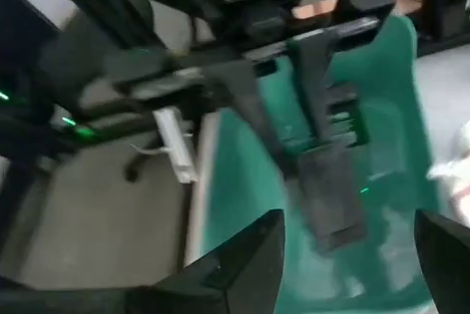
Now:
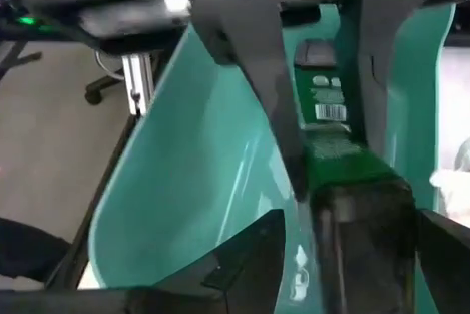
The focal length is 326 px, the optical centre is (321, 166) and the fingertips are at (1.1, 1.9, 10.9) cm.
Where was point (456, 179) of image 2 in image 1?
[452, 166]
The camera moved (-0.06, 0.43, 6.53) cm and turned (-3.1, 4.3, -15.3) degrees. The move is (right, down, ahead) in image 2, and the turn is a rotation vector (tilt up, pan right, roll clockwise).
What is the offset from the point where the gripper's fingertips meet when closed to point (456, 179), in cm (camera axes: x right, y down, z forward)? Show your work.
Match in image 1: (452, 166)
Lens distortion: small
With the camera's turn undone = (452, 166) rotated by (3.1, -4.3, 15.3) degrees = (422, 179)
Parallax in x = 422 − 456 = -34 px
Pixels from centre = 422 − 321 = 101 px
Depth = (focal length × move right − pixels from centre × move ahead) / parallax = (326 × (-0.06) − 101 × 6.53) / (-34) = (-19.56 − 659.53) / (-34) = -679.09 / (-34) = 20.0 cm
Right of the camera = (x − centre x) × depth / focal length = (456 − 321) × 20.0 / 326 = 8.3 cm
Down from the camera = (y − centre y) × depth / focal length = (179 − 166) × 20.0 / 326 = 0.8 cm
Offset = (right, down, depth) − fingertips = (8.3, 0.8, 20.0) − (1.1, 1.9, 10.9) = (7.2, -1.1, 9.1) cm
Between the fingers? no
